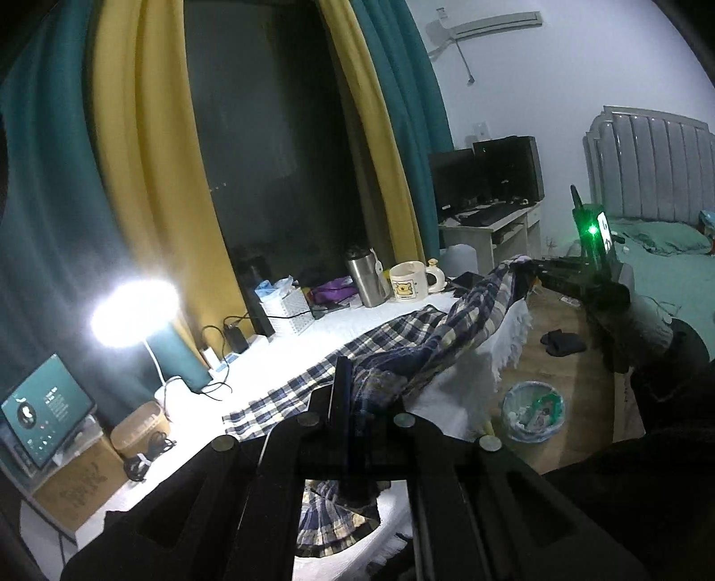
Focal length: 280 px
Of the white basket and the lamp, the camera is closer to the lamp.
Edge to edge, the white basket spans 4.4in.
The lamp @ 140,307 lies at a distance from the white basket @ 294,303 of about 15.5in.
